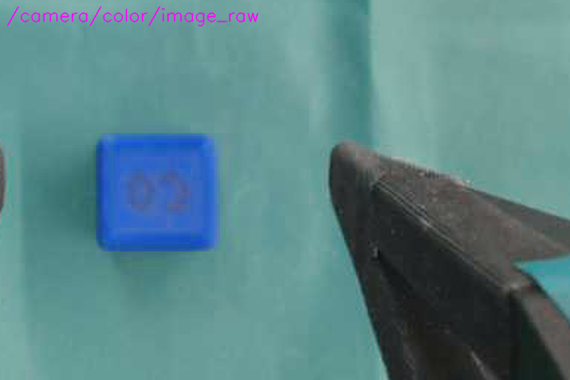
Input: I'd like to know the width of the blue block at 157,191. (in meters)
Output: 0.040
